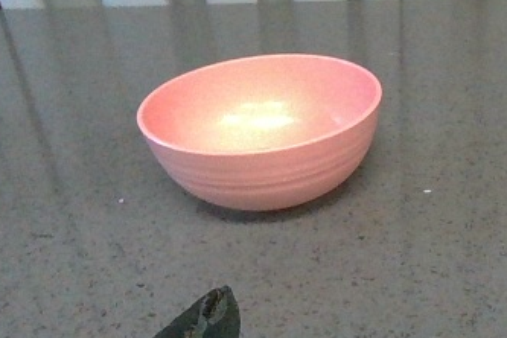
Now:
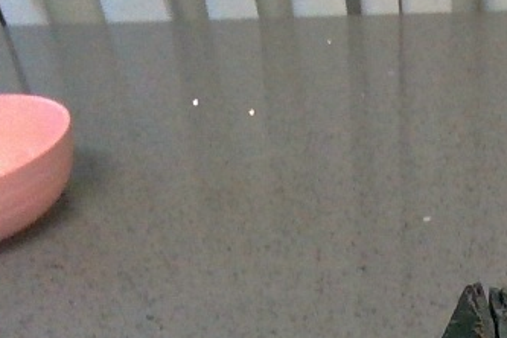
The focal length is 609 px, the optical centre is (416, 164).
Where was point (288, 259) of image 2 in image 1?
[284, 230]
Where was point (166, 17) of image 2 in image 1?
[164, 2]
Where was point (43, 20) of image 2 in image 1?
[39, 5]
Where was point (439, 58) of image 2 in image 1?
[440, 40]
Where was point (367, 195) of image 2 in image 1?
[366, 169]
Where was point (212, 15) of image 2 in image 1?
[210, 0]
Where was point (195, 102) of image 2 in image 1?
hidden
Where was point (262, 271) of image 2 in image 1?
[257, 241]
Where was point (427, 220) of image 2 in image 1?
[427, 192]
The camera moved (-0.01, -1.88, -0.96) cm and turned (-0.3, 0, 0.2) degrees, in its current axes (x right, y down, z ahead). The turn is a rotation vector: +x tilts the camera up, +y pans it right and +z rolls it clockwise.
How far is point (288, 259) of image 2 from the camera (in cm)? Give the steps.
Same point in image 1: (284, 230)
Lens distortion: small
Without the rotation = (284, 230) rotated by (0.3, 0, -0.2) degrees = (284, 227)
Disparity in y = 227 - 259 = -32 px
Pixels from centre = 227 - 164 = 63 px
Depth = (focal length × move down - pixels from centre × move ahead) / disparity = (609 × (-1.88) - 63 × (-0.96)) / (-32) = (-1144.92 - (-60.48)) / (-32) = -1084.44 / (-32) = 33.9 cm
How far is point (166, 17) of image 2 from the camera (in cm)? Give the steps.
Same point in image 1: (164, 2)
Lens distortion: small
Without the rotation = (164, 2) rotated by (0.3, 0, -0.2) degrees = (163, -1)
Disparity in y = -1 - 17 = -18 px
Pixels from centre = -1 - 164 = -165 px
Depth = (focal length × move down - pixels from centre × move ahead) / disparity = (609 × (-1.88) - (-165) × (-0.96)) / (-18) = (-1144.92 - 158.4) / (-18) = -1303.32 / (-18) = 72.4 cm
